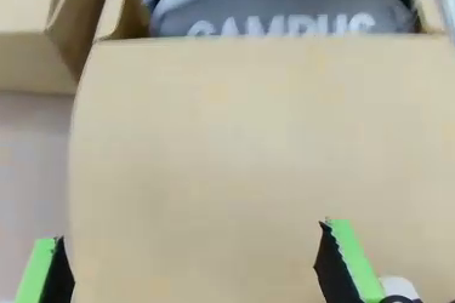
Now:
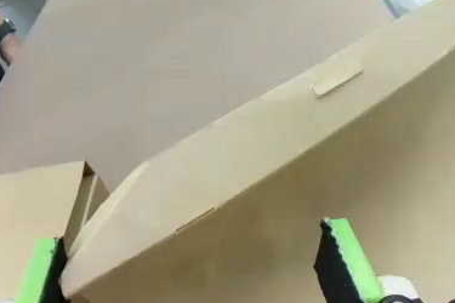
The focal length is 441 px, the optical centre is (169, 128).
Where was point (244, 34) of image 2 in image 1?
out of view
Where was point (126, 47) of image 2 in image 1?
out of view
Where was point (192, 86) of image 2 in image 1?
out of view
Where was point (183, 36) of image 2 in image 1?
out of view
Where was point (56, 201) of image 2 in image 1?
out of view
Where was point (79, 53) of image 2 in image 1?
out of view
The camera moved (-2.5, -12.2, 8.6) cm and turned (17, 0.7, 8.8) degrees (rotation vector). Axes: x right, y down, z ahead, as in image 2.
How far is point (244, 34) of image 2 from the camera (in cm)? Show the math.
Same point in image 1: out of view, so can't triangulate
Depth ≈ 57.9 cm
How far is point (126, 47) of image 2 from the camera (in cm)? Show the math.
Same point in image 1: out of view, so can't triangulate
Depth ≈ 63.1 cm
